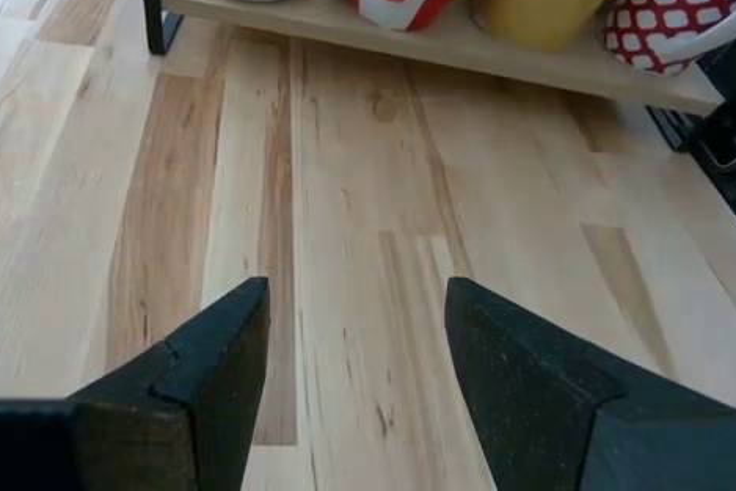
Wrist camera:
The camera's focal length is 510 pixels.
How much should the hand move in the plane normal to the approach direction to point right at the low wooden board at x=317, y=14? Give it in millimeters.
12 millimeters left and 64 millimeters up

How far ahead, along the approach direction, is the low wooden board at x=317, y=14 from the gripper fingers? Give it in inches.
10.2 inches

